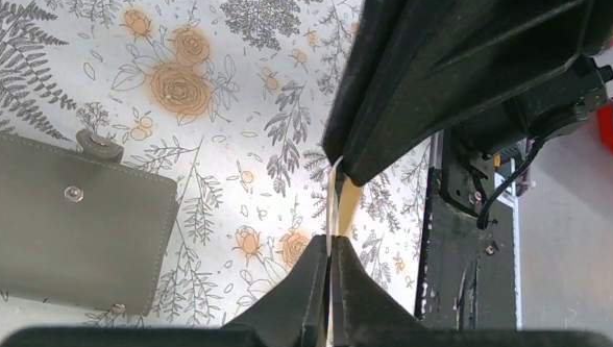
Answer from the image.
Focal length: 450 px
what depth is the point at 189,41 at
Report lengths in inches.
13.5
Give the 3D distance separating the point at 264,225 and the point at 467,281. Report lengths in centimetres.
20.5
